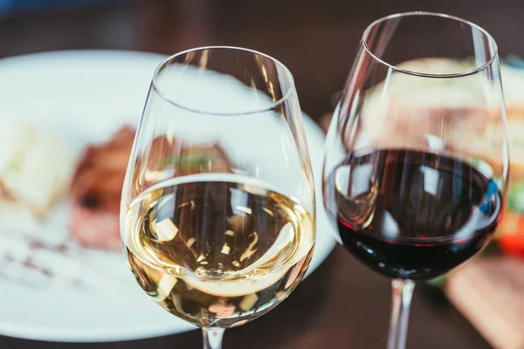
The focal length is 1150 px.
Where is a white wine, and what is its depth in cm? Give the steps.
Position in the image: (217, 247)
Edge pixels: (123, 240), (312, 254)
Apparent size = sqrt((312 - 123)^2 + (254 - 240)^2) = 190 px
Real size: about 8.4 cm
Distance = focal length * real size / apparent size = 1150 * 8.4 / 190 = 50.8 cm
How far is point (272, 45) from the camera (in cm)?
98.7
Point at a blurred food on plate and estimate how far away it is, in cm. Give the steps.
Position in the image: (112, 175)
Edge pixels: (70, 217), (213, 144)
Apparent size = sqrt((213 - 70)^2 + (217 - 144)^2) = 161 px
Real size: about 11.3 cm
Distance = focal length * real size / apparent size = 1150 * 11.3 / 161 = 80.7 cm
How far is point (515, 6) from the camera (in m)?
1.09
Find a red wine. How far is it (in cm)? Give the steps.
Position in the image: (411, 211)
Edge pixels: (326, 201), (497, 220)
Apparent size = sqrt((497 - 326)^2 + (220 - 201)^2) = 172 px
Real size: about 8.5 cm
Distance = focal length * real size / apparent size = 1150 * 8.5 / 172 = 56.8 cm
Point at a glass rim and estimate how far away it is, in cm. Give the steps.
Position in the image: (214, 113)
Edge pixels: (153, 77), (294, 85)
Apparent size = sqrt((294 - 153)^2 + (85 - 77)^2) = 141 px
Real size: about 6.2 cm
Distance = focal length * real size / apparent size = 1150 * 6.2 / 141 = 50.6 cm
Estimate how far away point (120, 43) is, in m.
0.99
